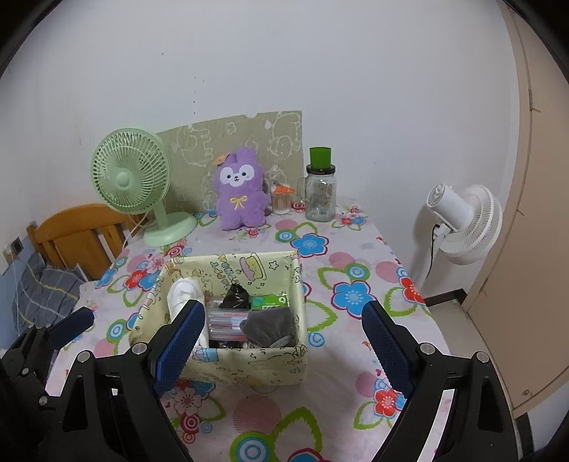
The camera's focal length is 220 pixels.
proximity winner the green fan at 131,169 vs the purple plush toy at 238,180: The green fan.
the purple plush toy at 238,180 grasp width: 0.119 metres.
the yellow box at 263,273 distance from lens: 0.306 metres.
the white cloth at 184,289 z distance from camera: 0.214 metres.
